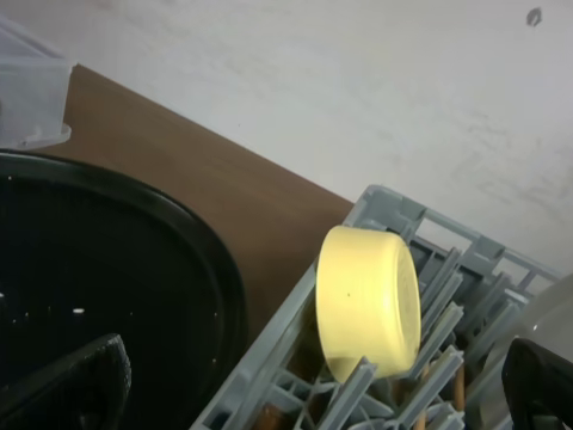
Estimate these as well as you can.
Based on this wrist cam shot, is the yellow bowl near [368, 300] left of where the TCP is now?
no

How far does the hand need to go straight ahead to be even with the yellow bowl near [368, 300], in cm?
Estimated 13 centimetres.

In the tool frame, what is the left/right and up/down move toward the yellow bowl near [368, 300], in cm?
Go 4 centimetres to the right and 8 centimetres down.

